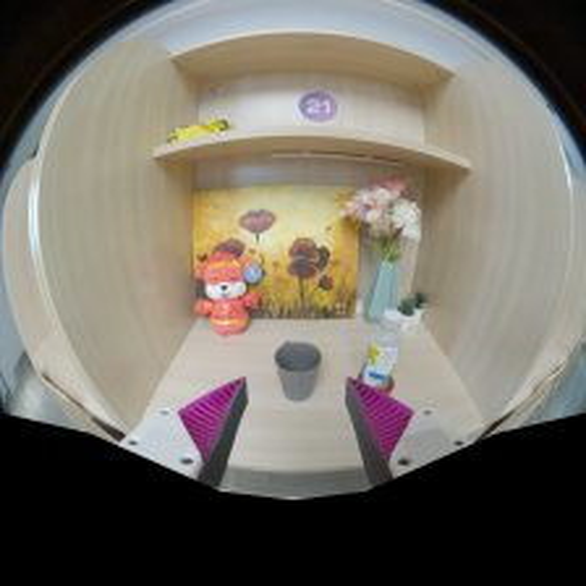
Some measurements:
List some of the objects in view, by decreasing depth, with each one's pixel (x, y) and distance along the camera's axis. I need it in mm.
poppy flower painting: [307, 252]; 649 mm
small green potted plant: [419, 299]; 640 mm
small green potted plant: [406, 307]; 618 mm
teal vase: [383, 294]; 617 mm
red plush toy: [226, 278]; 576 mm
purple round sticker: [315, 105]; 498 mm
flower bouquet: [383, 207]; 476 mm
gray cup: [296, 364]; 465 mm
clear plastic bottle: [385, 341]; 386 mm
yellow package: [210, 126]; 372 mm

